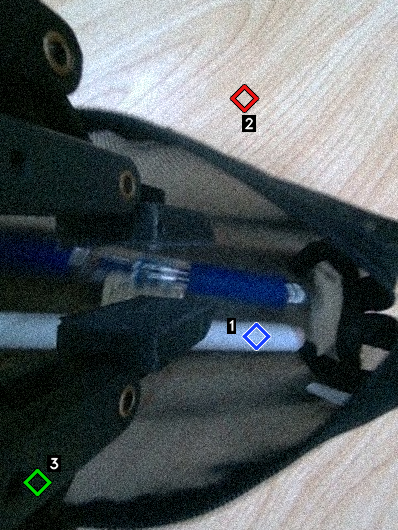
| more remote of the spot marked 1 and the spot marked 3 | the spot marked 1 |
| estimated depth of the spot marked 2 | 17.9 cm |
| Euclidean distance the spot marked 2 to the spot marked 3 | 17.8 cm |
